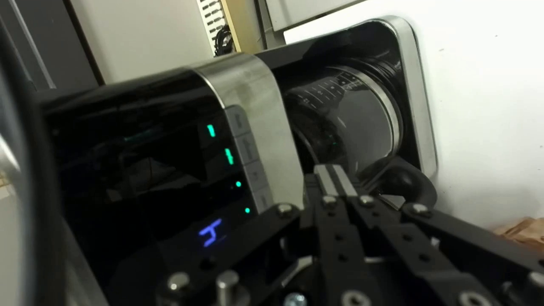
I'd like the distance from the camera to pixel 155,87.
about 16.0cm
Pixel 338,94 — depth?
about 30.8cm
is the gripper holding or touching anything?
looks near the black handle, contact unclear
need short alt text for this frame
Robot gripper reaching toward a coffee maker
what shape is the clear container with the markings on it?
roughly cylindrical
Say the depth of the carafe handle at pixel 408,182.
about 32.2cm
